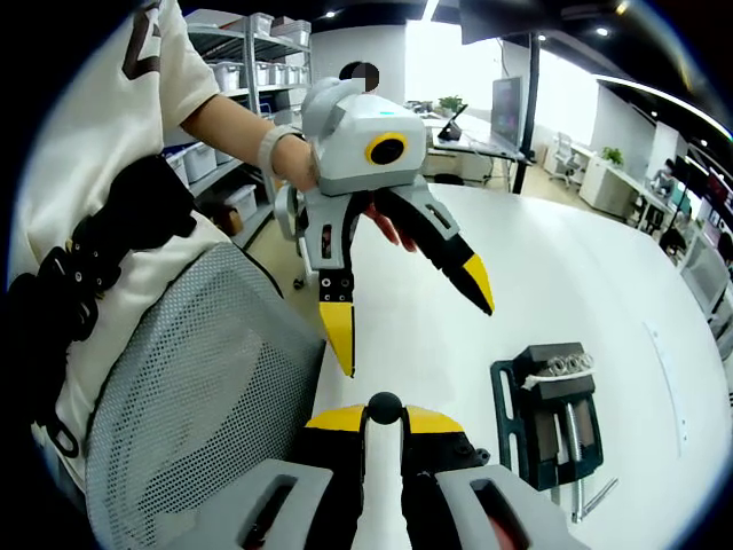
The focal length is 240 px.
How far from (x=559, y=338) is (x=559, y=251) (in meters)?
0.23

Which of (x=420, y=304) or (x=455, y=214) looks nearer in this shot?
(x=420, y=304)

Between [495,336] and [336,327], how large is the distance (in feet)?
0.68

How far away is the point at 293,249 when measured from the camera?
165.2 cm

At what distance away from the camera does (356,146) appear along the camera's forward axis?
0.12 m

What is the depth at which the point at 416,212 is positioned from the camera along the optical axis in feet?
0.60

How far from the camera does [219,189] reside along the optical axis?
4.921ft

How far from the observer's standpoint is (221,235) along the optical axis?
0.19 meters

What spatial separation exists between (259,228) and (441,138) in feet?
5.83

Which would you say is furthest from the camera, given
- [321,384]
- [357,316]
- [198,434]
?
[357,316]

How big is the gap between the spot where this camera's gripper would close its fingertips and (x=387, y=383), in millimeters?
113

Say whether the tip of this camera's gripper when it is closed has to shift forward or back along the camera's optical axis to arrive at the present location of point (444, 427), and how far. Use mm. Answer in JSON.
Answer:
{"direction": "back", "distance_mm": 43}

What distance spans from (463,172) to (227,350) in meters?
2.89

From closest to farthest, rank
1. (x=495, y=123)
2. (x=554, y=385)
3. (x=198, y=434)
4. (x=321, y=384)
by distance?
(x=198, y=434)
(x=554, y=385)
(x=321, y=384)
(x=495, y=123)

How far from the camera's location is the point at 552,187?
2890mm

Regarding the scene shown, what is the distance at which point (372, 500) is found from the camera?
15.3 cm

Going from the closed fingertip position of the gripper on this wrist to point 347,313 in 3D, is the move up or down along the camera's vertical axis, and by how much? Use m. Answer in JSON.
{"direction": "up", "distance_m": 0.048}

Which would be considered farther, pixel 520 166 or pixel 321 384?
pixel 520 166

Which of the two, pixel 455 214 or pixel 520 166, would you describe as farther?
pixel 520 166

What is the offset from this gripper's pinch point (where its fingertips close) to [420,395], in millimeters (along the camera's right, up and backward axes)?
(39, -42, -98)

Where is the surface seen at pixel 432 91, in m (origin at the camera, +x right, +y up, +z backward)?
(0.888, 3.286, -2.902)

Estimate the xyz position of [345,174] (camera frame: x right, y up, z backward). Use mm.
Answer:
(-21, 75, -142)

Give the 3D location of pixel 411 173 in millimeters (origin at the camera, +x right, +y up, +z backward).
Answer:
(25, 87, -163)

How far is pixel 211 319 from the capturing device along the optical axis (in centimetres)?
17.3

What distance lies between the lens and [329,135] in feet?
0.41

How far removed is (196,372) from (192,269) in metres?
0.09

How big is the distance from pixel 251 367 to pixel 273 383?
0.03 meters
